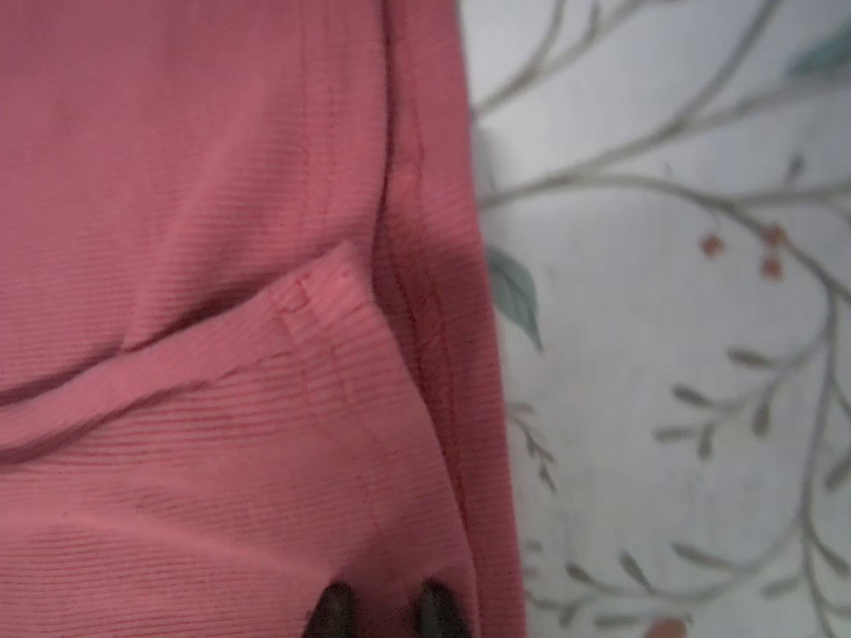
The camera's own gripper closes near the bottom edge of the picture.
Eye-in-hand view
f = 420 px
gripper to the red-pink cloth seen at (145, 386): go left or go right?
left
Say the depth of the red-pink cloth.
roughly 94 millimeters
The red-pink cloth: does the gripper go up or down in its camera picture to point straight at it?
up
